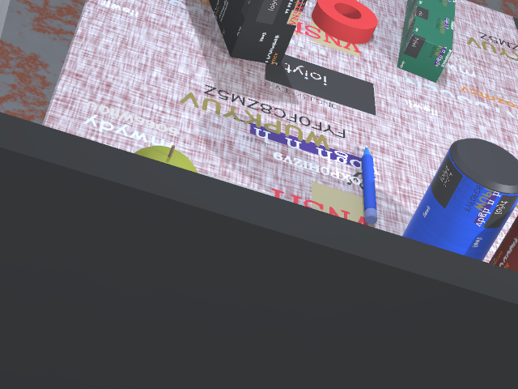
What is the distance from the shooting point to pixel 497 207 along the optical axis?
0.877 metres

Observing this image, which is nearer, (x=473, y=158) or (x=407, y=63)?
(x=473, y=158)

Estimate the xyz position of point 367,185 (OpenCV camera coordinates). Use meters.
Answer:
(0.096, -0.007, 1.018)

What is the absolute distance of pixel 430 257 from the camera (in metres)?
0.426

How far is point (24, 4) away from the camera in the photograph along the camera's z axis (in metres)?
2.718

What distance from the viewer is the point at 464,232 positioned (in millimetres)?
891

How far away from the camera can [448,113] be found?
47.27 inches

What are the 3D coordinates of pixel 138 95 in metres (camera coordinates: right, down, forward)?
(-0.106, -0.088, 1.025)

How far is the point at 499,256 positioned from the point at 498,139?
312 mm

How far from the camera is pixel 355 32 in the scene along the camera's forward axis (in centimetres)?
124.2

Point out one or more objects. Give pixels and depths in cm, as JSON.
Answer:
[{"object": "pen", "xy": [369, 187], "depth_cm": 101.6}]

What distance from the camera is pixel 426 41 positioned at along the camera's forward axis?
4.004 feet

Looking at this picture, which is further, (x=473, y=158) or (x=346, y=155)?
(x=346, y=155)

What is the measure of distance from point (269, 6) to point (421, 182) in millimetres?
221

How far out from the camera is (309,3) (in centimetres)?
129.2

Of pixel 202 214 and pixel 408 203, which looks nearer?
pixel 202 214

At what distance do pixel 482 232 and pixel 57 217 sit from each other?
0.544 metres

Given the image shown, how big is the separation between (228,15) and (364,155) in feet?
0.693
